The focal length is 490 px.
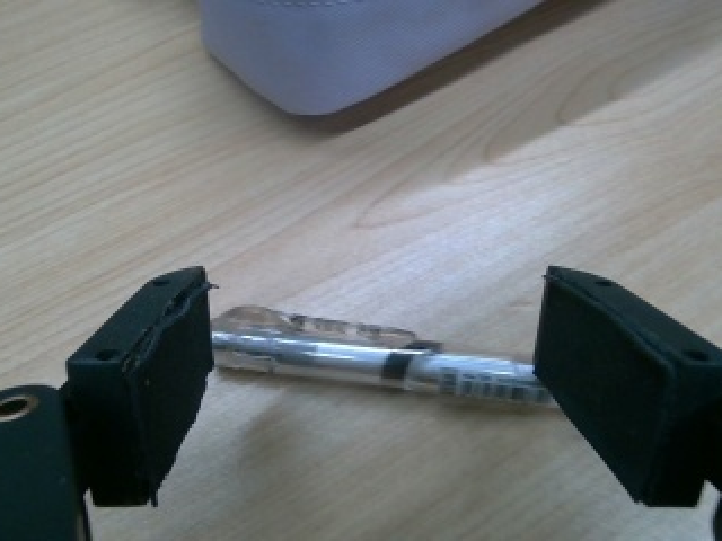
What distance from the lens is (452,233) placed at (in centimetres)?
14.2

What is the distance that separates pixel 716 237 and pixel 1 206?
0.217 metres

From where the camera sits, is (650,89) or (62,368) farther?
(650,89)

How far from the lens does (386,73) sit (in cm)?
14.8

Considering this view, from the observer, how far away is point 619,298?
82 mm

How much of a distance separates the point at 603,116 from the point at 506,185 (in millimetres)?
45

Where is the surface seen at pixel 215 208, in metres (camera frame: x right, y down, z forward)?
(-0.046, -0.019, 0.150)

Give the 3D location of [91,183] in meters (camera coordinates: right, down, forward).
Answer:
(-0.091, -0.029, 0.158)

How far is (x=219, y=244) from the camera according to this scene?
14.3 centimetres

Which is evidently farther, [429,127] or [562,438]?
[429,127]

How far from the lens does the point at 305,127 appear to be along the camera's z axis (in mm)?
167

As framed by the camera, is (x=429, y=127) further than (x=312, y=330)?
Yes

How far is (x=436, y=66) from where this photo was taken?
181 mm

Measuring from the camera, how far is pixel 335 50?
13.6 cm

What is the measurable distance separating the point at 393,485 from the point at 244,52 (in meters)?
0.130

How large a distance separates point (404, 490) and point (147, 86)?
16.8 cm

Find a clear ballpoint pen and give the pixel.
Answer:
(380, 357)

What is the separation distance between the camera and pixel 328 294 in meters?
0.133
